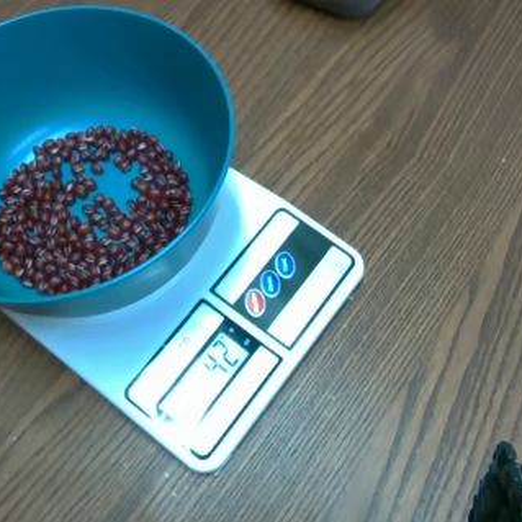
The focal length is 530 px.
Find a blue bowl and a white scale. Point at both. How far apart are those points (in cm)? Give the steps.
Blue bowl: at (74, 67), depth ≈ 29.9 cm
White scale: at (190, 357), depth ≈ 28.5 cm
Difference in the image plane ≈ 17.5 cm
Depth difference = 29.9 − 28.5 = 1.4 cm
Straight-line distance = √(difference in the image plane² + depth difference²) = √(17.5² + 1.4²) = 17.6 cm
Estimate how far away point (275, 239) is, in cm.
30.9
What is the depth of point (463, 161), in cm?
34.7
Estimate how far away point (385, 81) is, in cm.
37.7
